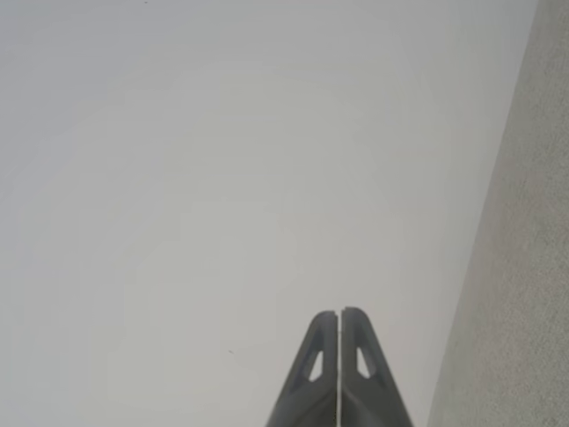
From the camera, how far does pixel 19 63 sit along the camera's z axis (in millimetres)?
504

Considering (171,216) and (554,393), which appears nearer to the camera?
(554,393)

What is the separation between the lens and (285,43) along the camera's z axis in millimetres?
499

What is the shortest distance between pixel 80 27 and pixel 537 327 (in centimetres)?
52.2

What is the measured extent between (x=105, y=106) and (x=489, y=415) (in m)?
0.510

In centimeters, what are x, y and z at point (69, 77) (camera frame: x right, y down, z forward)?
(-23.5, -14.9, 51.0)

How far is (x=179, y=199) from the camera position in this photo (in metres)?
0.561

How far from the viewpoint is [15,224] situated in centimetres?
57.1

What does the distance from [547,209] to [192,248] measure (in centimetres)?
43.6

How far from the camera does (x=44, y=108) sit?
0.521 meters

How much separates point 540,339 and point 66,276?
567mm

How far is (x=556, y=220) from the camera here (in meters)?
0.250

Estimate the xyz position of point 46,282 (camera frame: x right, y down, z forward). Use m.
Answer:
(-0.315, 0.093, 0.598)

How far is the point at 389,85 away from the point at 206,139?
0.226 metres

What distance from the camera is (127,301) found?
609 millimetres

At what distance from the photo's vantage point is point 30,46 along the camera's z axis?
498 mm

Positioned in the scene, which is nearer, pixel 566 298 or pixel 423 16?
pixel 566 298

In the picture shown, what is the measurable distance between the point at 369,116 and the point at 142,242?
1.087 feet

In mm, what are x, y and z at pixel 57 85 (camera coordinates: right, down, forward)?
(-250, -140, 513)

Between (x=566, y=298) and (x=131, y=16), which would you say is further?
(x=131, y=16)

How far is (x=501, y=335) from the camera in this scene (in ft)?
1.057
